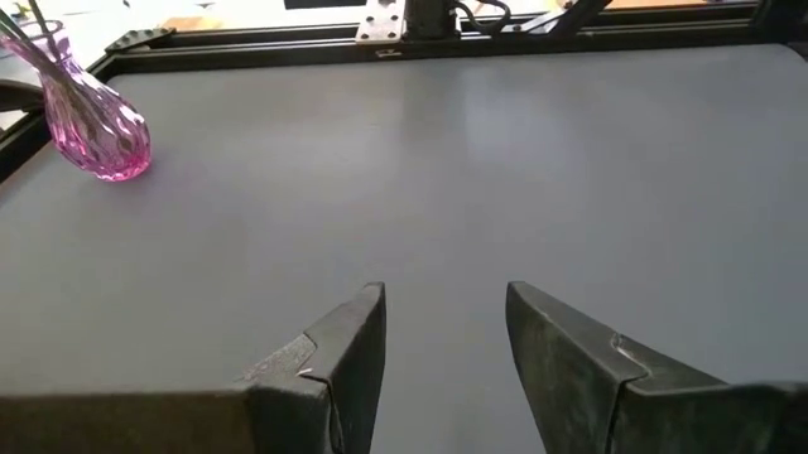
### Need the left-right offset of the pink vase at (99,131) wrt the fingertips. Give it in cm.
left 23.8 cm

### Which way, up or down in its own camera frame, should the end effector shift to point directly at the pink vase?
up

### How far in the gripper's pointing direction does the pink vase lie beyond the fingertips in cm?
20.7 cm

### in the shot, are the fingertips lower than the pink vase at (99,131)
yes

